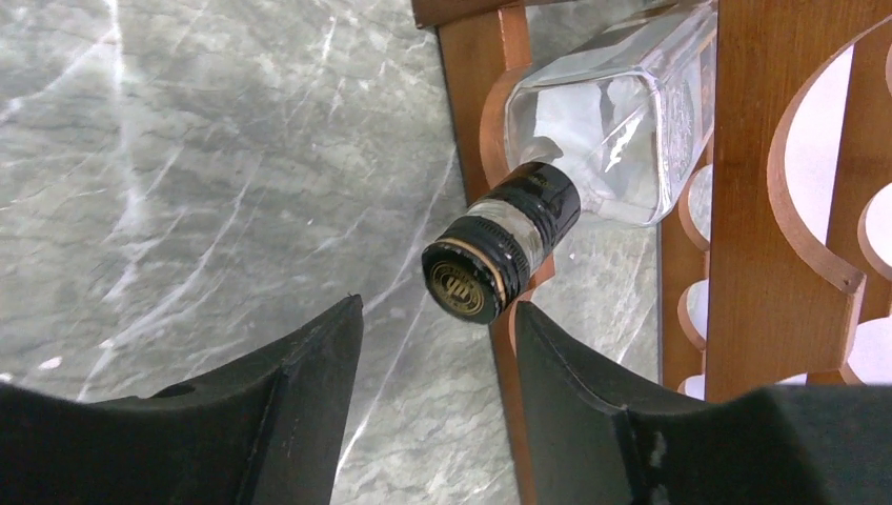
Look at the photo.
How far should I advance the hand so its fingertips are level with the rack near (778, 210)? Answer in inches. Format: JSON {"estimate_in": 0.5}
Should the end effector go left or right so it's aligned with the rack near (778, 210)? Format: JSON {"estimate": "right"}
